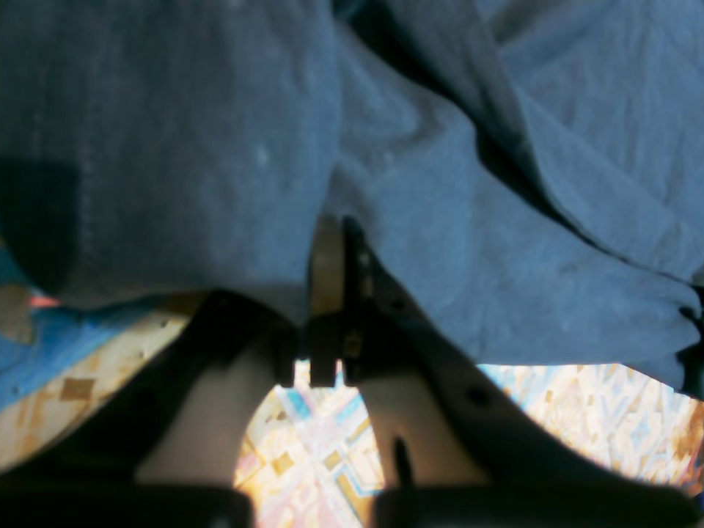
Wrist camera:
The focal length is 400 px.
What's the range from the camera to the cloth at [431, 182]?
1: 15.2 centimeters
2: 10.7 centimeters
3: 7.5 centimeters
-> 1: 15.2 centimeters
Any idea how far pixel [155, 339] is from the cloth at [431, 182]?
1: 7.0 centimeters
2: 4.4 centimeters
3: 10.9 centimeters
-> 3: 10.9 centimeters
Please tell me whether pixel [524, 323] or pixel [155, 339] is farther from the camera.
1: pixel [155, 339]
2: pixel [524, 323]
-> 2: pixel [524, 323]
